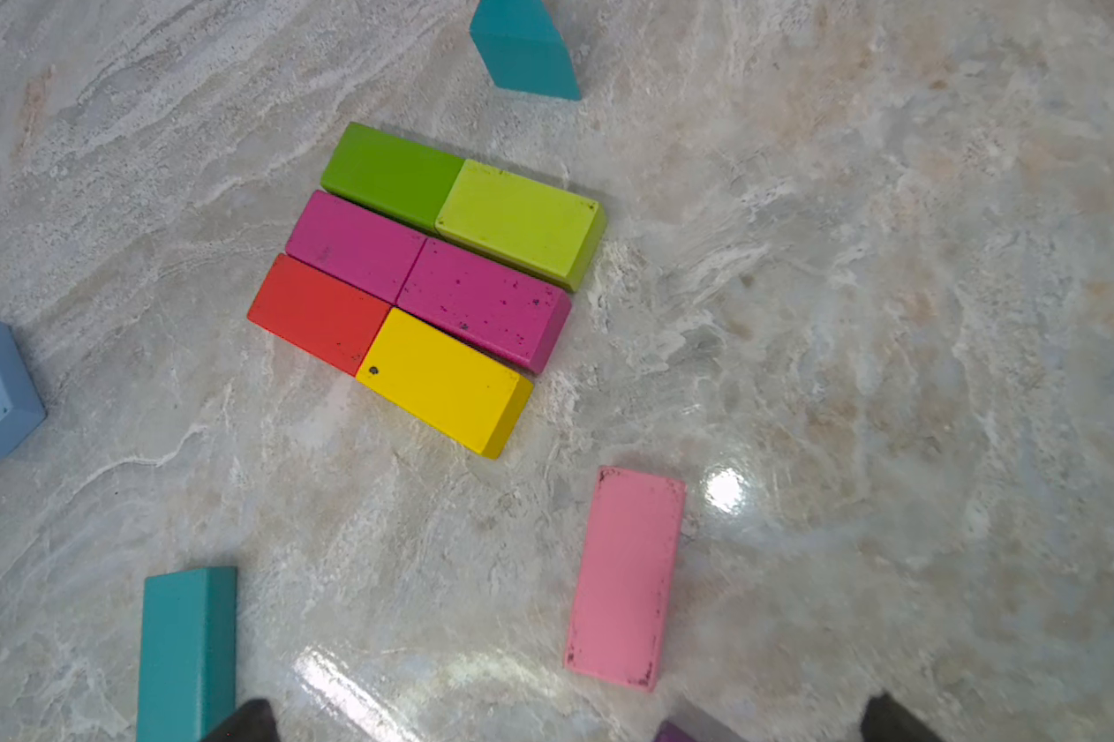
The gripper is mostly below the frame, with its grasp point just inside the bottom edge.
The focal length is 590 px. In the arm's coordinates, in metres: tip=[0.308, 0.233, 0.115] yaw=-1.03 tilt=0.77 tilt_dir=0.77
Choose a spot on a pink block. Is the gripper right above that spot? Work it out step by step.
Pink block: at (619, 614)
Where the gripper would land: (646, 659)
Gap right in the picture ≈ -0.008 m
Gap up in the picture ≈ 0.012 m
Picture right, in the arm's axes = (cos(yaw), sin(yaw)) = (cos(-1.03), sin(-1.03)) = (0.515, -0.857)
Picture up, in the arm's axes = (-sin(yaw), cos(yaw)) = (0.857, 0.515)
Move = gap right × picture right + gap up × picture up = -0.008 × (0.515, -0.857) + 0.012 × (0.857, 0.515) = (0.006, 0.013) m
New position = tip + move = (0.308, 0.233) + (0.006, 0.013) = (0.314, 0.246) m
Length of the move = √(0.006² + 0.013²) = 0.014 m
Lined up (within 0.02 m)? 0.014 < 0.02, so yes
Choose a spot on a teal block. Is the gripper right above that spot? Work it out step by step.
Teal block: at (189, 599)
Where the gripper would land: (646, 659)
Gap right in the picture ≈ -0.167 m
Gap up in the picture ≈ 0.013 m
Picture right, in the arm's axes = (cos(yaw), sin(yaw)) = (cos(-1.03), sin(-1.03)) = (0.515, -0.857)
Picture up, in the arm's axes = (-sin(yaw), cos(yaw)) = (0.857, 0.515)
Move = gap right × picture right + gap up × picture up = -0.167 × (0.515, -0.857) + 0.013 × (0.857, 0.515) = (-0.075, 0.150) m
New position = tip + move = (0.308, 0.233) + (-0.075, 0.150) = (0.233, 0.383) m
Length of the move = √((-0.075)² + 0.150²) = 0.168 m
Lined up (within 0.02 m)? 0.168 ≥ 0.02, so no
